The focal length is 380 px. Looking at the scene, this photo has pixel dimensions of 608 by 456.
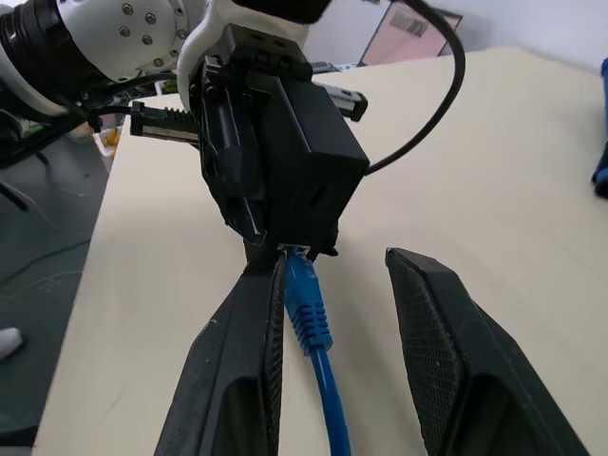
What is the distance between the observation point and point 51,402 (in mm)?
227

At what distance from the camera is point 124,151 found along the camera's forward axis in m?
0.473

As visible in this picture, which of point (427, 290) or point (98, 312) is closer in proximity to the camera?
point (427, 290)

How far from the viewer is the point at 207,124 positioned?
0.453 feet

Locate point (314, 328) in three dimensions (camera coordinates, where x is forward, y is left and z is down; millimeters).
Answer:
(112, -5, 30)

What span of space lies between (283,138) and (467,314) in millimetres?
72

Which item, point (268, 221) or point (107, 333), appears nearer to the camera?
point (268, 221)

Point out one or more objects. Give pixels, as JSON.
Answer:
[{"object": "thin bright-blue Ethernet cable", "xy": [310, 317]}]

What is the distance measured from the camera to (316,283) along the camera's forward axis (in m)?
0.118

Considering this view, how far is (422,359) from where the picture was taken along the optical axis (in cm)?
7.4

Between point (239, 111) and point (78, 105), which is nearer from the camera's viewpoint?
point (239, 111)

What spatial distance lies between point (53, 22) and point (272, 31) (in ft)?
0.426

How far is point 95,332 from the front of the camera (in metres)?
0.264

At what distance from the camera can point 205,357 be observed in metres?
0.063

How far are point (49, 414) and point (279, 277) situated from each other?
0.226 metres

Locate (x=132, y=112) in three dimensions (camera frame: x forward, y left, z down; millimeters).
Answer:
(163, 73, -51)

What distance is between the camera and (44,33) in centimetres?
20.4

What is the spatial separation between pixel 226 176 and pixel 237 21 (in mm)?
84
